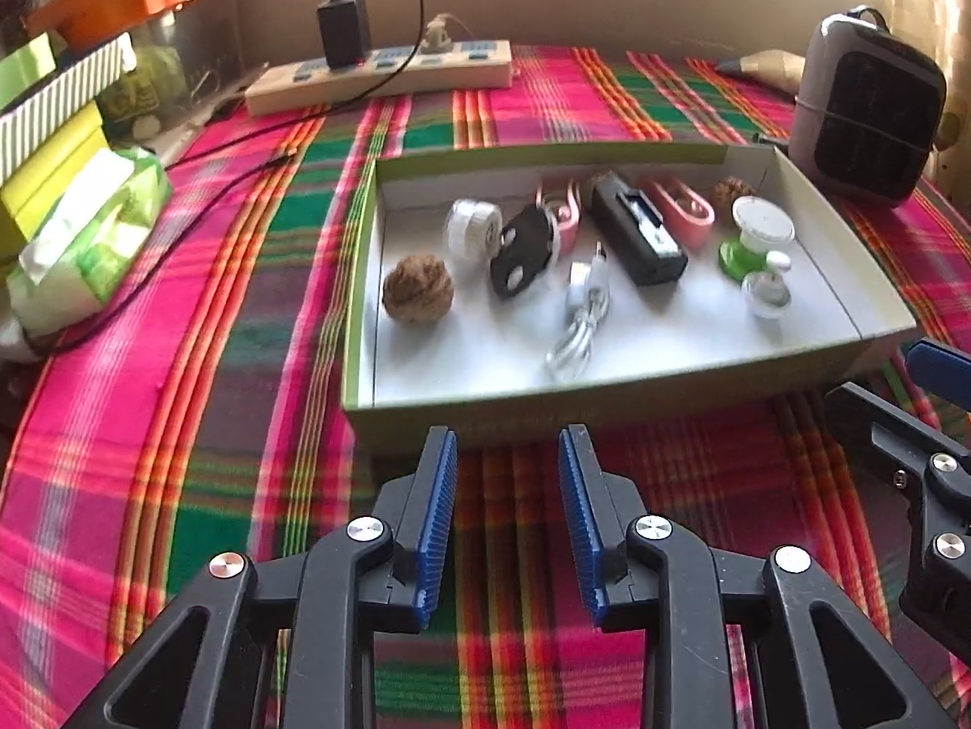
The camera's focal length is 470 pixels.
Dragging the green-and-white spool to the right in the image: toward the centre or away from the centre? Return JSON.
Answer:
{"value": "away from the centre"}
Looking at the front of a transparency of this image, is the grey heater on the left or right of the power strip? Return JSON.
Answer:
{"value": "right"}
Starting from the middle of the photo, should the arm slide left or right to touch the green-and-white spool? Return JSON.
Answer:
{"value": "right"}
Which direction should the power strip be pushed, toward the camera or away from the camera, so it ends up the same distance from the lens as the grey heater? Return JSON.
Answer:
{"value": "toward the camera"}
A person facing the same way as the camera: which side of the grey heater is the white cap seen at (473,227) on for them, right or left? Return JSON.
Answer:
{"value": "left"}
